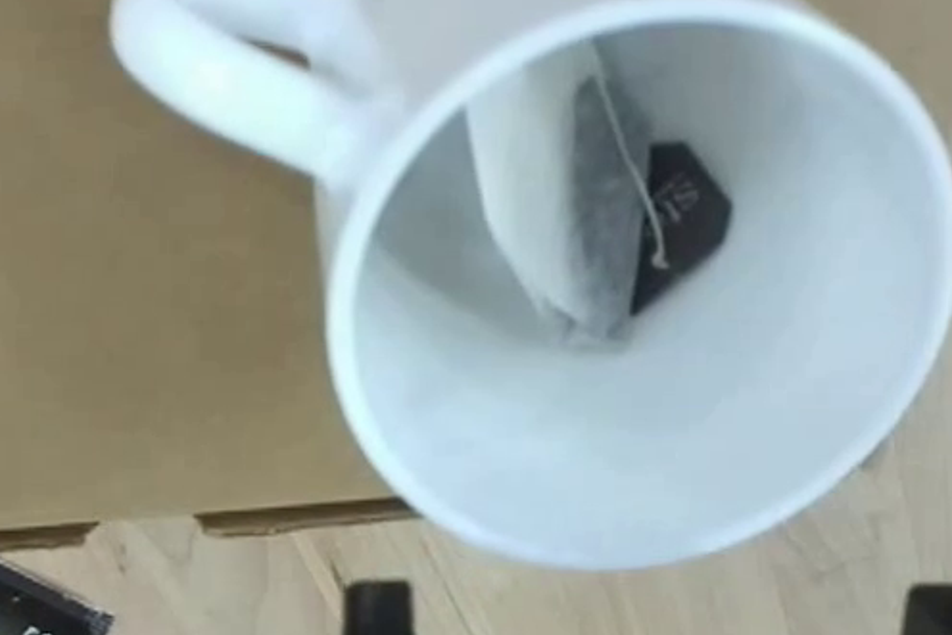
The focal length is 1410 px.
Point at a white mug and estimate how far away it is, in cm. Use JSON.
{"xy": [592, 455], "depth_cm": 20.6}
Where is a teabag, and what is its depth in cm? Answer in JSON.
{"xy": [557, 125], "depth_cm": 21.7}
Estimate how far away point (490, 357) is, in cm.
21.7
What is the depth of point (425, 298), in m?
0.21
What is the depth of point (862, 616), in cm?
43.6
